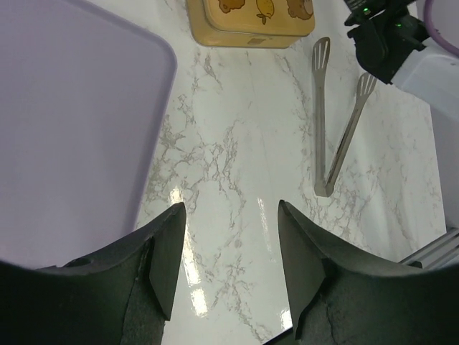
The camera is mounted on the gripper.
depth at the spot at (157,59) (centimetres)	36.5
range delta the spot at (174,177) minus the lilac board located at (71,108) (centimetres)	5.9
the spot at (213,321) depth (centimetres)	39.8
depth reading for the spot at (101,257) (centimetres)	7.9
camera-nearest of the spot at (447,209) and the spot at (190,277)	spot at (190,277)
the spot at (370,127) depth value (centimetres)	57.6
